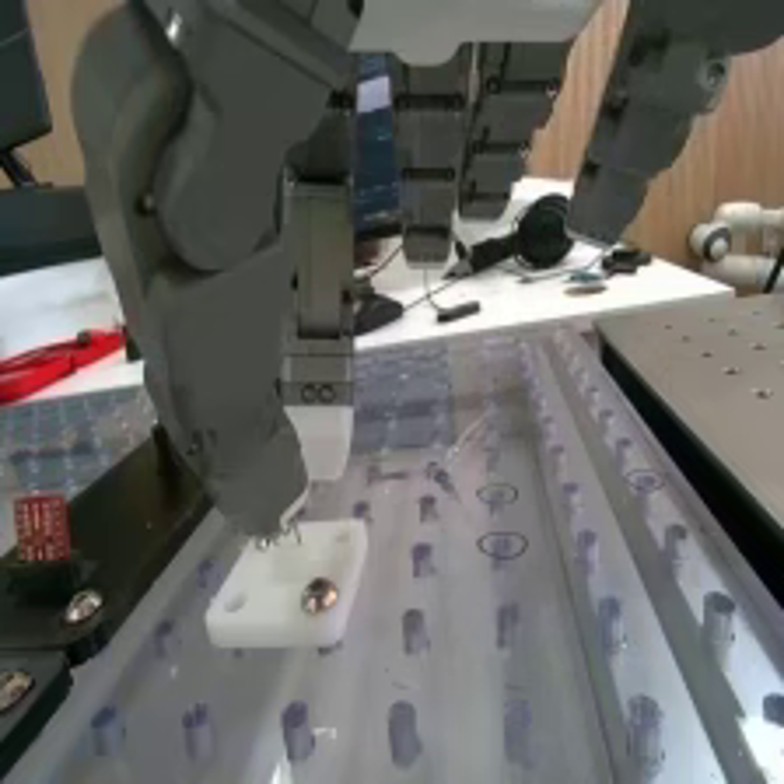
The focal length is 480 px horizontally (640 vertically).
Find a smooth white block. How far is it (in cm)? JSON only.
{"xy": [260, 607], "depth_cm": 12.9}
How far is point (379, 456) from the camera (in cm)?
21.0
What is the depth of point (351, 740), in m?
0.101
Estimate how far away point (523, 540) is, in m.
0.145
